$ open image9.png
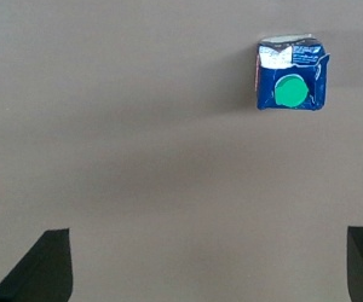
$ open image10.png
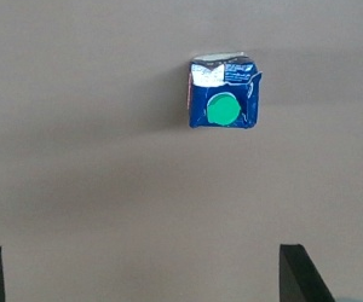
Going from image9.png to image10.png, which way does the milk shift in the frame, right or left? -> left
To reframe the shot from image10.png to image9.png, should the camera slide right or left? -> left
